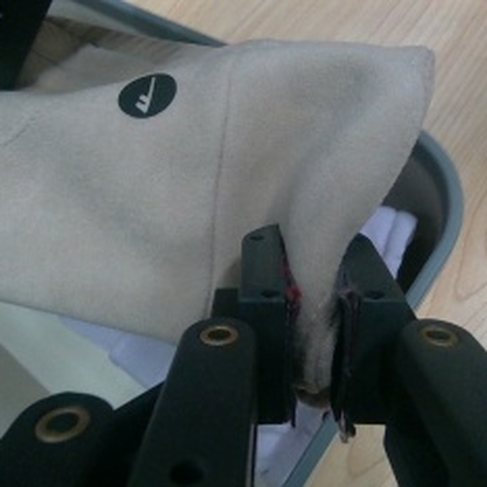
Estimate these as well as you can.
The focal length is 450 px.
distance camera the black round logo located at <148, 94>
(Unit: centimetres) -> 12.2
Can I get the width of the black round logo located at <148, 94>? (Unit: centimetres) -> 1.6
